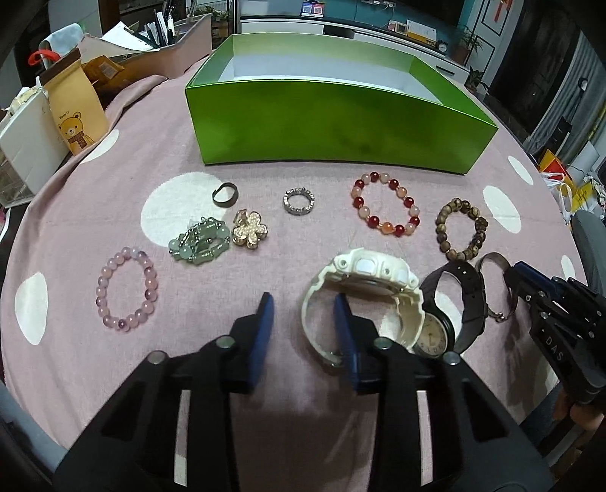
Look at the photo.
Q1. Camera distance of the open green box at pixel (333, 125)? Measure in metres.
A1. In this image, the depth of the open green box at pixel (333, 125) is roughly 0.157 m.

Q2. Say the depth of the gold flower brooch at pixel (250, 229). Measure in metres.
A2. The camera is separated from the gold flower brooch at pixel (250, 229) by 0.138 m.

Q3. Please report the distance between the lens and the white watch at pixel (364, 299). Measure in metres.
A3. The camera depth at the white watch at pixel (364, 299) is 0.135 m.

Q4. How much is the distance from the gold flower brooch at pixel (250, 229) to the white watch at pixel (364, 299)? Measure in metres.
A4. Taking depth into account, the gold flower brooch at pixel (250, 229) and the white watch at pixel (364, 299) are 0.081 m apart.

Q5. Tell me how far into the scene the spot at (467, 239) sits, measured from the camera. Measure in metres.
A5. The range from the camera to the spot at (467, 239) is 0.167 m.

